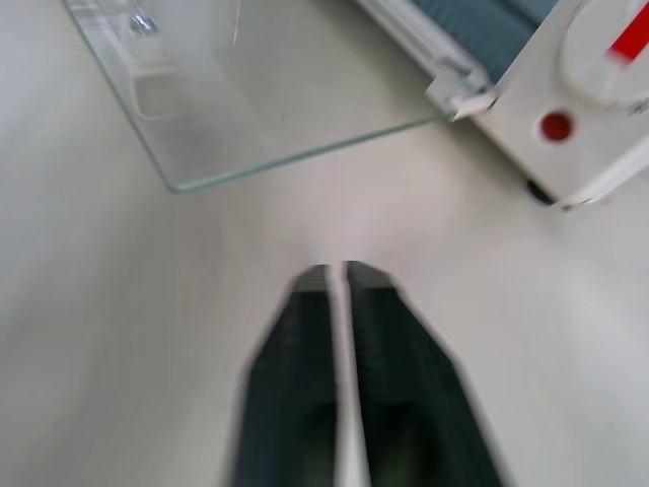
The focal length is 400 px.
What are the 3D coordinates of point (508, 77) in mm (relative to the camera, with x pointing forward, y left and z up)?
(177, -85, 74)

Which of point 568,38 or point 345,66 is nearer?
point 568,38

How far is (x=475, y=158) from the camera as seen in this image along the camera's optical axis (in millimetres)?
208

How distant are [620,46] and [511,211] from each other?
79 mm

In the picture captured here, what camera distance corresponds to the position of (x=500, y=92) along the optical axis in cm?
18.2

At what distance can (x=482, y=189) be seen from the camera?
19.7cm

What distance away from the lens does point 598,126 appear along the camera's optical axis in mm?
154

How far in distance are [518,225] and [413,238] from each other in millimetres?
59

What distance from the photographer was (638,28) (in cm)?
12.7

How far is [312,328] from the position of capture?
0.070 m

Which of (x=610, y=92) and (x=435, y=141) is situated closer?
(x=610, y=92)

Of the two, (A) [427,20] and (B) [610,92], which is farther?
(A) [427,20]

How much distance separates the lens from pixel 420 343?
2.68 inches

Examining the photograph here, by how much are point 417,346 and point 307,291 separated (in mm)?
23

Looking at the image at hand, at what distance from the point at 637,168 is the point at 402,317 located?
153 mm

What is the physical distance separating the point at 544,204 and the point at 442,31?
99mm

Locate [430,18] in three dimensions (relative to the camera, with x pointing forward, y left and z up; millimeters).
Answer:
(198, -56, 112)

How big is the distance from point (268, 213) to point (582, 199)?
139 mm

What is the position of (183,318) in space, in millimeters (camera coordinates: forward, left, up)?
(125, 43, -24)

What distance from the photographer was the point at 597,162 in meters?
0.161

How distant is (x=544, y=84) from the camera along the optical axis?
166mm
